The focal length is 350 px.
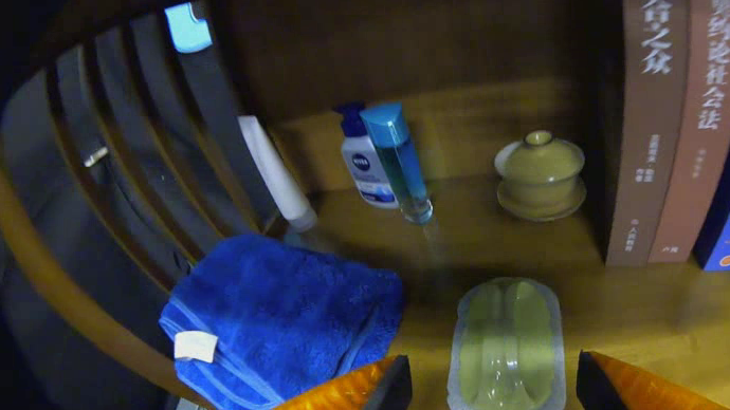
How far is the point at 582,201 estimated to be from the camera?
273 millimetres

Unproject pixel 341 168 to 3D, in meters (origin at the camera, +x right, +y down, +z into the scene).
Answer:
(-0.033, -0.053, 0.452)

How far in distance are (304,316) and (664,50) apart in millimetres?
287

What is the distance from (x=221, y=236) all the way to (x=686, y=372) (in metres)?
0.434

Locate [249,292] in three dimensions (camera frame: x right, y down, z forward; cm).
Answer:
(-9.7, 7.4, 25.9)

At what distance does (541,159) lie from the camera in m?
0.266

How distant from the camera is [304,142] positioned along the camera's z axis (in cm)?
43.9

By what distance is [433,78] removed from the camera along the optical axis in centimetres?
32.6

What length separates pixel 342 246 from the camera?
37.5cm

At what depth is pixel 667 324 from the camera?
0.519 ft

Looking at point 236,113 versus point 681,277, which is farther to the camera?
point 236,113

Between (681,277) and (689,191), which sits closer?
(689,191)

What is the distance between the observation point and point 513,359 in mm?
151

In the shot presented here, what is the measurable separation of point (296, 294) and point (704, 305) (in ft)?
1.008

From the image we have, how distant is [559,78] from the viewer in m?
0.277

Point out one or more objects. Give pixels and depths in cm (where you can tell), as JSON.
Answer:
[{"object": "lidded cup", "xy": [540, 175], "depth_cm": 26.0}, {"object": "folded blue towel", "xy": [275, 336], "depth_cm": 22.2}, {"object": "wooden shelf", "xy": [710, 325], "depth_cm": 13.6}, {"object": "clear box", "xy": [507, 355]}, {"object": "white bottle", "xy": [364, 165], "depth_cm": 36.7}]

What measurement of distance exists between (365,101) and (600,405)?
0.367 m

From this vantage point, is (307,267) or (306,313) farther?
(307,267)
